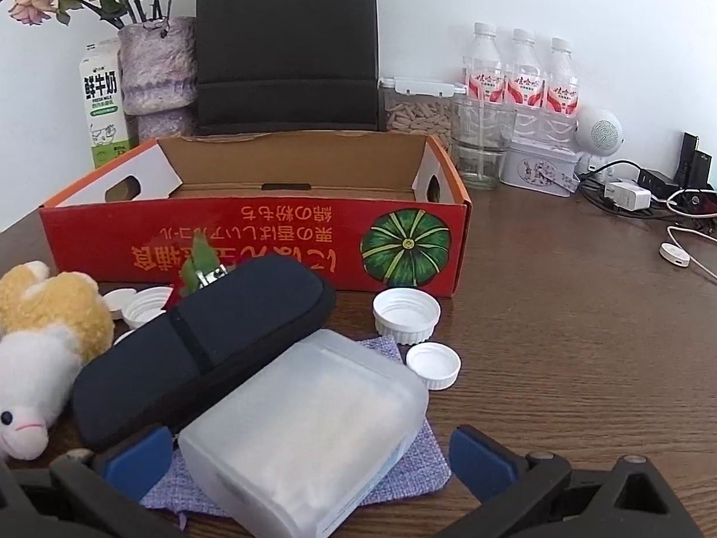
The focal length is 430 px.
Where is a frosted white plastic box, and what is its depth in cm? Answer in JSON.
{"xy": [307, 437], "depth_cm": 14.6}
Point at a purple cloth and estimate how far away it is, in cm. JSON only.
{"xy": [422, 470], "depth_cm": 17.3}
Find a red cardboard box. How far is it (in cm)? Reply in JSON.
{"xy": [371, 210], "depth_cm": 25.5}
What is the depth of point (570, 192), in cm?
49.0
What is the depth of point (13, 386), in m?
0.170
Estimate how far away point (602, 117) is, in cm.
47.6
